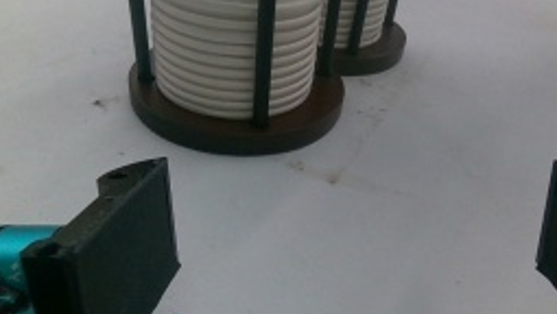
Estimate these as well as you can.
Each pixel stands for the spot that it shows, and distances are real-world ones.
How far is the point at [140, 127] from the point at [219, 260]?
=> Approximately 9cm
How distant is the point at [488, 22] from the point at [5, 249]?
=> Approximately 42cm
Tell me how far into the scene the point at [219, 260] sits, measured from the camera.
=> Approximately 16cm
Could you estimate how far the point at [119, 256] is from the camera?
=> Approximately 8cm
Where along the depth axis is the point at [488, 22], counting from the camera?
=> Approximately 41cm
I need the actual distance from the point at [119, 256] to the point at [451, 251], not the on-screen one.
=> Approximately 13cm
